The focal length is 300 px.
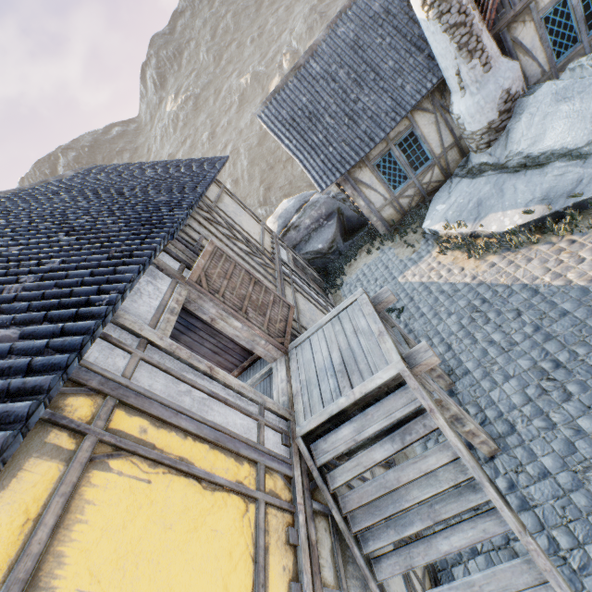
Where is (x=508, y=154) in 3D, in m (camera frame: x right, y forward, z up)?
(5.80, 8.09, 3.86)

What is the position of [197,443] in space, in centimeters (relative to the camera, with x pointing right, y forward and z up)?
(-99, 298, -149)

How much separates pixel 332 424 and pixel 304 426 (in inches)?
15.5

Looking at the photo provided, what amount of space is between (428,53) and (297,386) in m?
9.82

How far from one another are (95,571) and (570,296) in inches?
298

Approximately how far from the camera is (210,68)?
7338 centimetres

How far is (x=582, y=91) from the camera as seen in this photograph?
645cm

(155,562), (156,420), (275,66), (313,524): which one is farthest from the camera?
(275,66)

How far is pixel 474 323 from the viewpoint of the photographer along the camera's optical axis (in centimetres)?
659

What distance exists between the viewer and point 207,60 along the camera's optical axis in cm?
7569

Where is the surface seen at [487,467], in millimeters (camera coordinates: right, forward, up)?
(3169, 4887, -2833)

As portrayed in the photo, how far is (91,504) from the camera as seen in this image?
2059 millimetres

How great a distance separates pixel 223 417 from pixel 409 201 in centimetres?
981

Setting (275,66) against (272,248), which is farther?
(275,66)

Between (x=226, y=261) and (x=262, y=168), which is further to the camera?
(x=262, y=168)

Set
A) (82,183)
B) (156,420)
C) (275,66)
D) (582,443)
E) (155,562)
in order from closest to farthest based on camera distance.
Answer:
(155,562) < (156,420) < (582,443) < (82,183) < (275,66)

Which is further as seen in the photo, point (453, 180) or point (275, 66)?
point (275, 66)

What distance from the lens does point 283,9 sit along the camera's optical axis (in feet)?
214

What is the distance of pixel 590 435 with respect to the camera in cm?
427

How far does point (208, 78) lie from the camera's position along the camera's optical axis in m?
71.9

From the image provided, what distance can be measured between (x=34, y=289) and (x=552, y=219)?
9300 mm

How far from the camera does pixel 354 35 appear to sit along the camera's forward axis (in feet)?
29.8

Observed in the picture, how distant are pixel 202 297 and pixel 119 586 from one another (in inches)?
131
